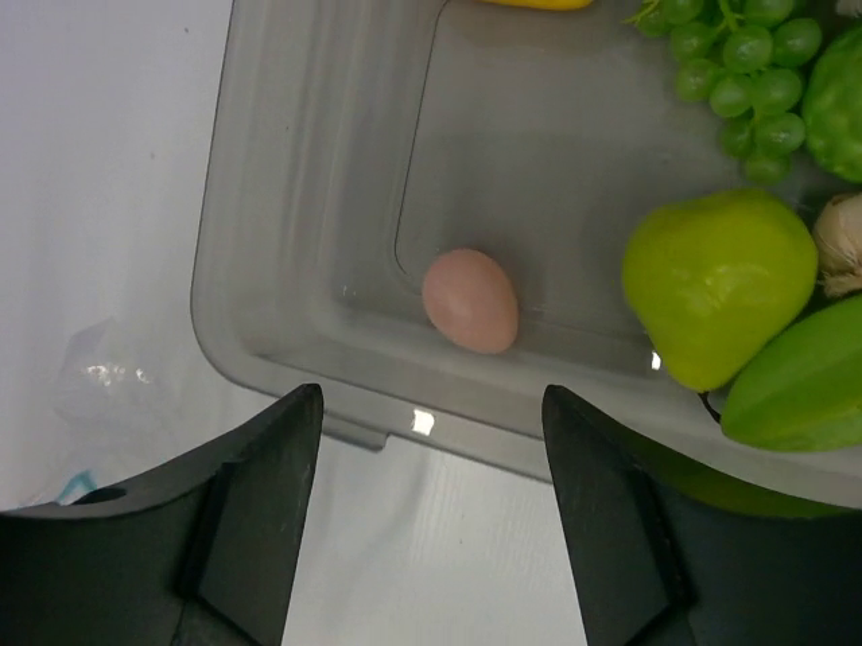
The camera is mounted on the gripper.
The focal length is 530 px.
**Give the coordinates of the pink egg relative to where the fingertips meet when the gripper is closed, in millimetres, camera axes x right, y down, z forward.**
(17, -37, 114)

